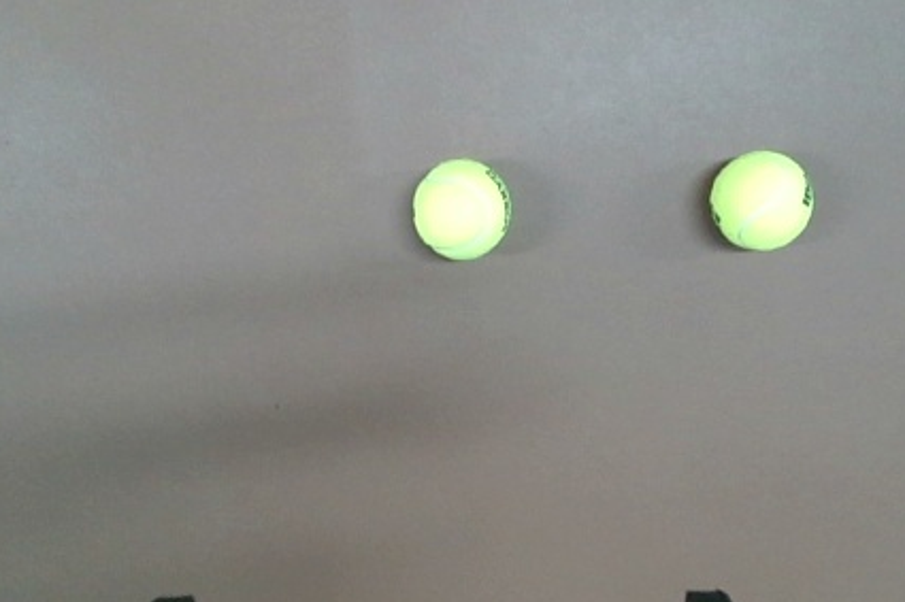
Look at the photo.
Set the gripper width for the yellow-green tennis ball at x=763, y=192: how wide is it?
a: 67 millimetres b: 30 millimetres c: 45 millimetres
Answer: a
